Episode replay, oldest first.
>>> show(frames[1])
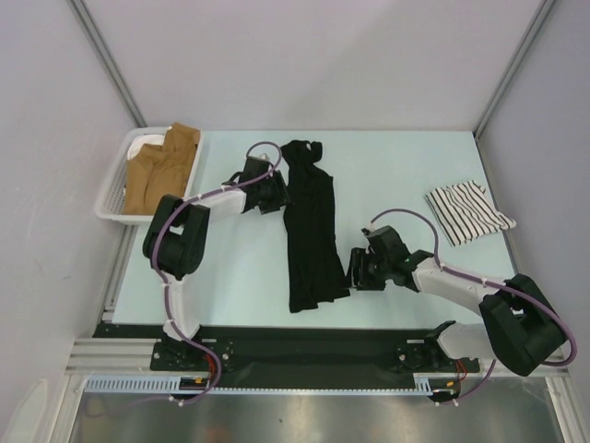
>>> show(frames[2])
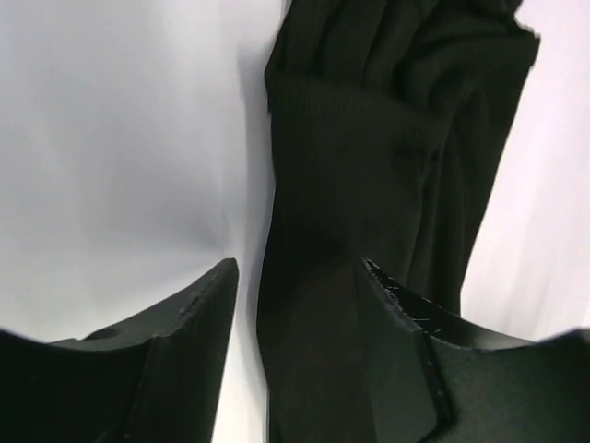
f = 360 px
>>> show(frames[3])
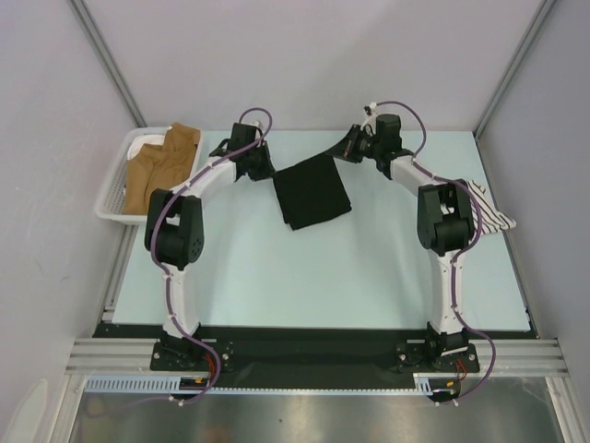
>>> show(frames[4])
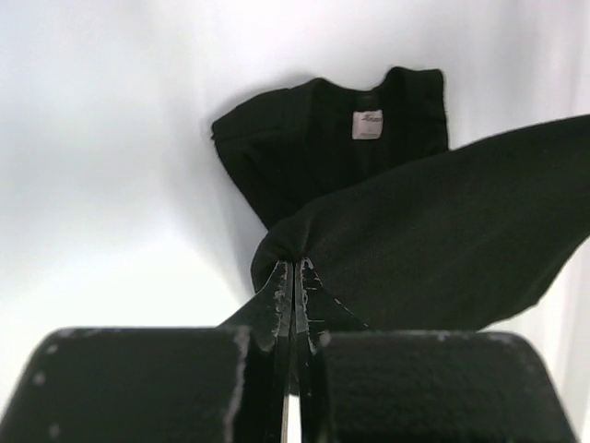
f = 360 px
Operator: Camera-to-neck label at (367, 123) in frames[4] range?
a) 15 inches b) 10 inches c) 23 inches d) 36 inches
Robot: b)
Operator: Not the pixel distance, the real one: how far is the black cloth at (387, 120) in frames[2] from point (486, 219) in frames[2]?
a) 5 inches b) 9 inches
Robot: a)
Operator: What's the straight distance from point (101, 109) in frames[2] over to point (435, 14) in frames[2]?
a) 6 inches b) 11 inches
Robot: a)
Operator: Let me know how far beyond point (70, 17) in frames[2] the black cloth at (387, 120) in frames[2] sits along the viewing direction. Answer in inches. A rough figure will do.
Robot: 2 inches
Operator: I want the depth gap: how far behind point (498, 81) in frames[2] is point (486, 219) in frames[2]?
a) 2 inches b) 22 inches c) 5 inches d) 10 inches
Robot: a)
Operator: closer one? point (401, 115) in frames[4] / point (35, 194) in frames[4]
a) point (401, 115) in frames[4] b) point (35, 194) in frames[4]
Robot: b)
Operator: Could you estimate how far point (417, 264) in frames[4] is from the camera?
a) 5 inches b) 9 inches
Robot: b)
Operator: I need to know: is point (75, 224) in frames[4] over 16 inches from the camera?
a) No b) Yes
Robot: a)
